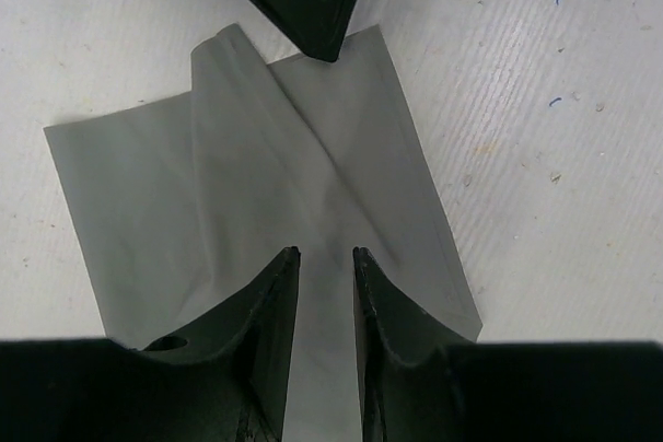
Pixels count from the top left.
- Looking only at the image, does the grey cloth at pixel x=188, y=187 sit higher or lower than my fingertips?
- Higher
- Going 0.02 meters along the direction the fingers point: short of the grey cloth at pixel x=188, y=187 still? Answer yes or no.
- Yes
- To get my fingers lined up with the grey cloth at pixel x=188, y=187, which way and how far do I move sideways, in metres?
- Left 0.063 meters
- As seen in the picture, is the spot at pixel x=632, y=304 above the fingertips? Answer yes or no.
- No
